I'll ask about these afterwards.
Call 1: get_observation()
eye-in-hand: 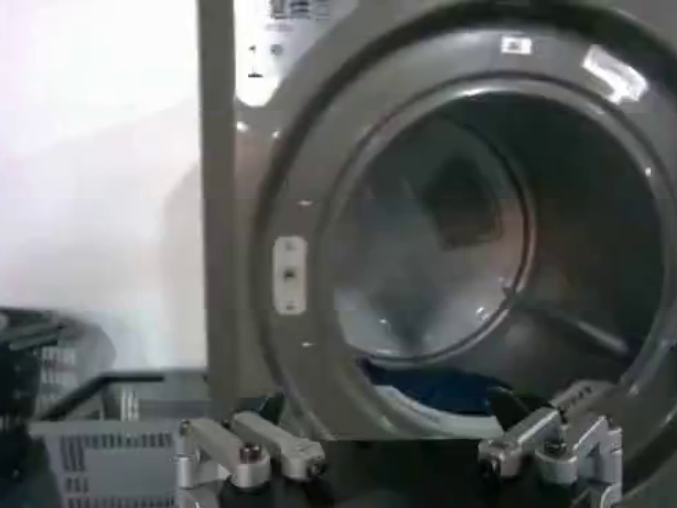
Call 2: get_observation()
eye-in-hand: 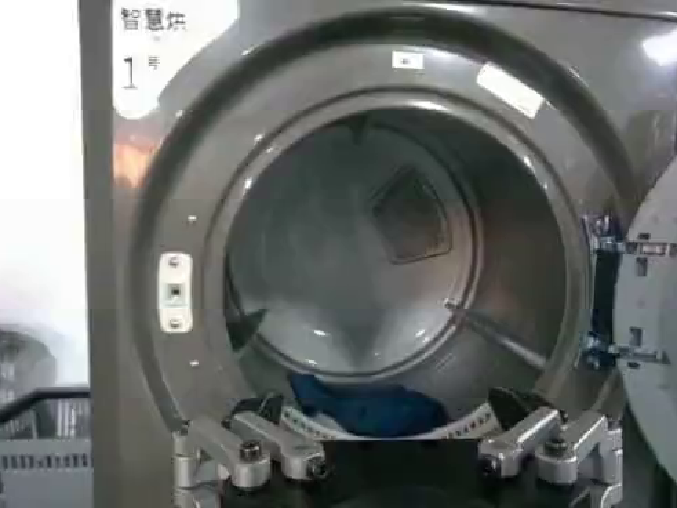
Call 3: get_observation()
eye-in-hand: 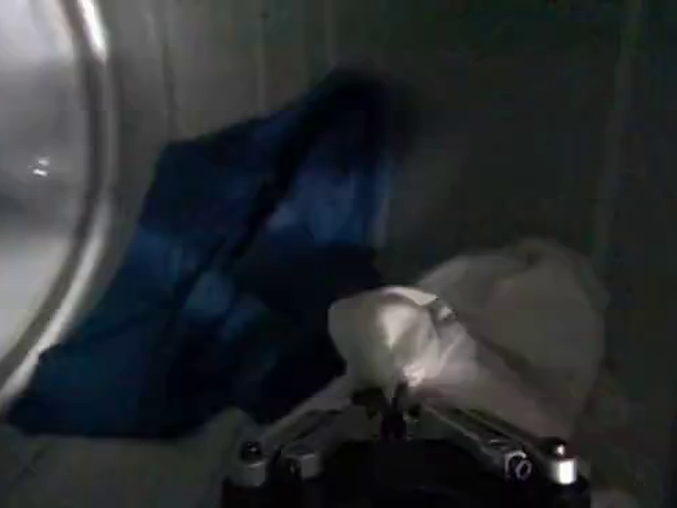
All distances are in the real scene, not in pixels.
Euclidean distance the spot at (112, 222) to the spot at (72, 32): 13.8 cm.
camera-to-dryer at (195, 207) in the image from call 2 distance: 3.6 cm.
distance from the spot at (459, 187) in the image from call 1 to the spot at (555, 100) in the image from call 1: 4.2 cm.
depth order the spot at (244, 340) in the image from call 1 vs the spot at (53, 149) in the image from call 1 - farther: The spot at (53, 149) in the image from call 1.
